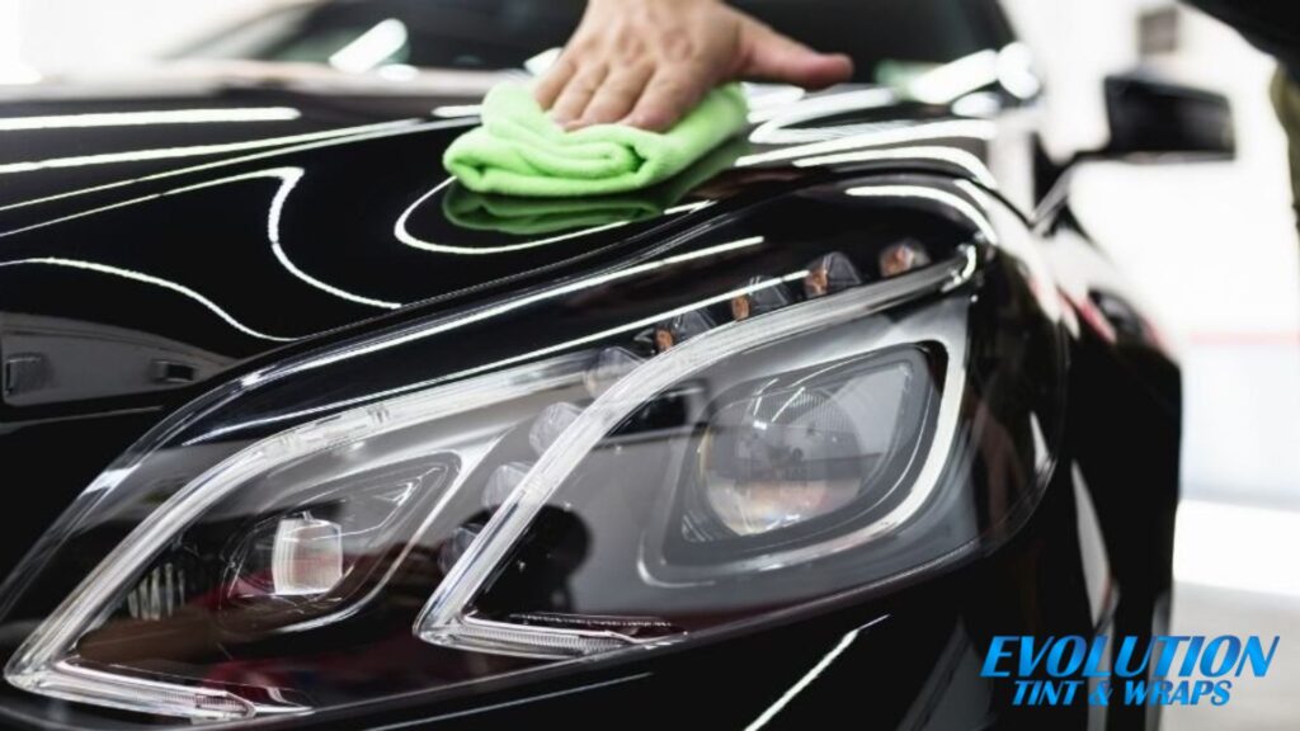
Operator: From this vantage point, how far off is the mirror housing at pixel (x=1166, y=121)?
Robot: Around 2.56 meters
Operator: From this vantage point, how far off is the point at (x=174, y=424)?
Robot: Around 1.78 meters
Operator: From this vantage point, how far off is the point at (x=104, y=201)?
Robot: Around 1.98 meters
